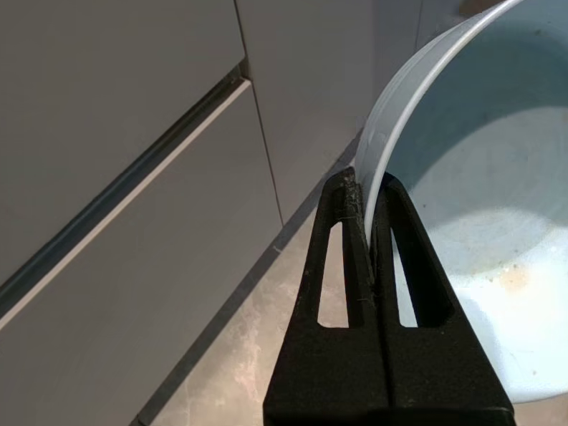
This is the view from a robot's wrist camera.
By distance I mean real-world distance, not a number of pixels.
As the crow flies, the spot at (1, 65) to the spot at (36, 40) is 27 mm.
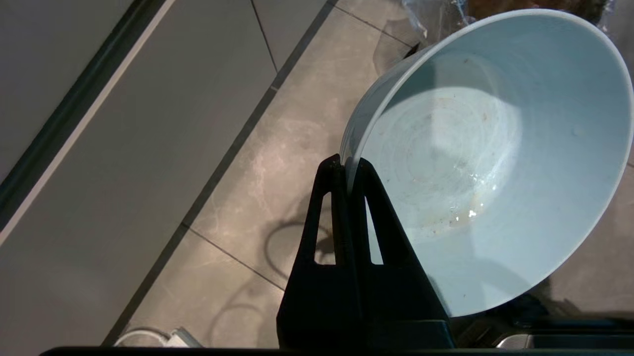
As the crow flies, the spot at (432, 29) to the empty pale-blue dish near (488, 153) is 390 mm.
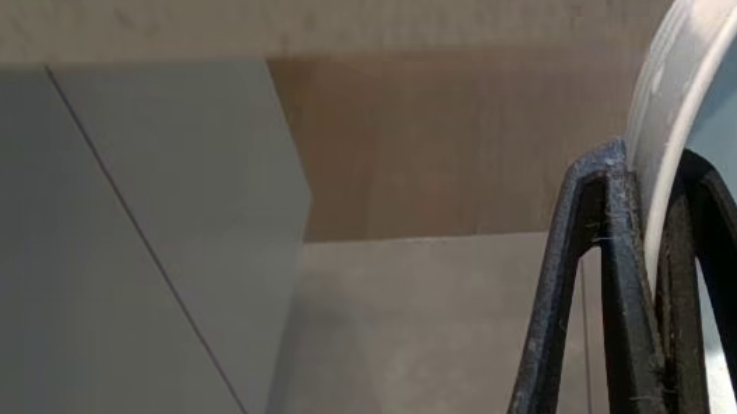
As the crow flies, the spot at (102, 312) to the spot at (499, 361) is 545 mm.
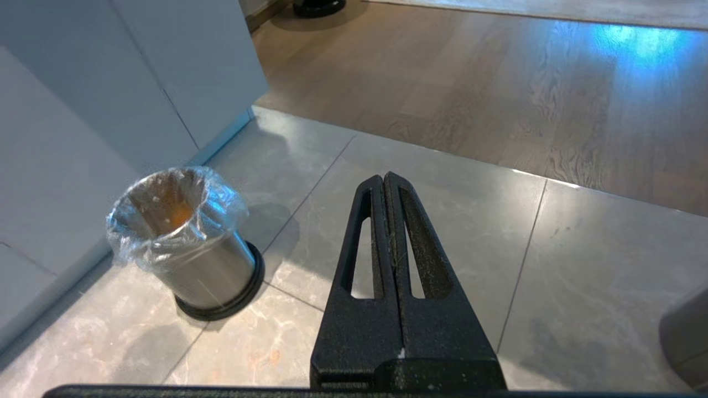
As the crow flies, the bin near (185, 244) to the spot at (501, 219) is 718 mm.
